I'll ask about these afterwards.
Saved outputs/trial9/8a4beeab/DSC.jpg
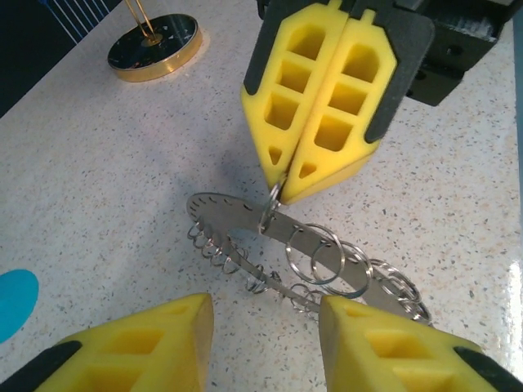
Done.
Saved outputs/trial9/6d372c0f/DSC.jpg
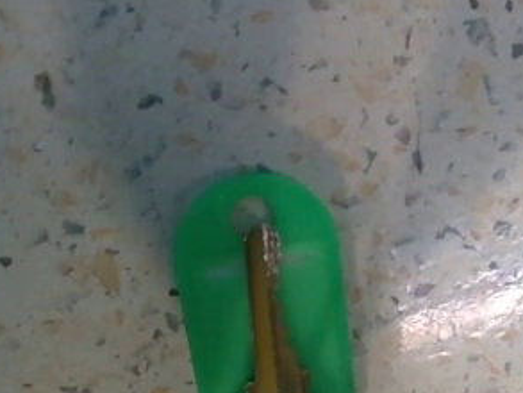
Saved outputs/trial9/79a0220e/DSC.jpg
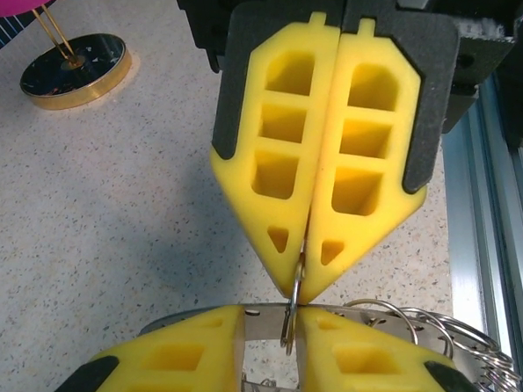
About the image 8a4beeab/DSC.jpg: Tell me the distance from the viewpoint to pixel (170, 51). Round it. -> 47 cm
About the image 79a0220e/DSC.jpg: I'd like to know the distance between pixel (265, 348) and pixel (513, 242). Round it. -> 21 cm
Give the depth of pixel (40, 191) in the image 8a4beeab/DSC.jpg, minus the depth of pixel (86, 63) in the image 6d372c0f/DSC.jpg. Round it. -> 30 cm
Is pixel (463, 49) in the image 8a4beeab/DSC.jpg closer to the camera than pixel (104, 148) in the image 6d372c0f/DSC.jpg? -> No
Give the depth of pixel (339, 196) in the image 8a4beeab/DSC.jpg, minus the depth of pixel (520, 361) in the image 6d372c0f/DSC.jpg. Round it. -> 19 cm
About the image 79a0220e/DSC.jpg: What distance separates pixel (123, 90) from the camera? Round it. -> 46 cm
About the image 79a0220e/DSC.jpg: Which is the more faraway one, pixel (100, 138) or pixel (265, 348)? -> Pixel (100, 138)
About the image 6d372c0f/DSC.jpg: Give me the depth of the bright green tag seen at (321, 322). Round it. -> 9 cm
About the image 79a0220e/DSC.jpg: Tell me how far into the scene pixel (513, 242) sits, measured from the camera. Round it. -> 26 cm
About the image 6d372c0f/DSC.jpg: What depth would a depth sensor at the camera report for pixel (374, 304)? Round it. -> 10 cm
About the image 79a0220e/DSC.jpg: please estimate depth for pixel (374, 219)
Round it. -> 8 cm
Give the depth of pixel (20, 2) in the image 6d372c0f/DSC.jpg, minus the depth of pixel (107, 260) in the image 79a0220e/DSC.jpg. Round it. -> -22 cm
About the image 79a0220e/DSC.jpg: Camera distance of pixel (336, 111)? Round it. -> 8 cm
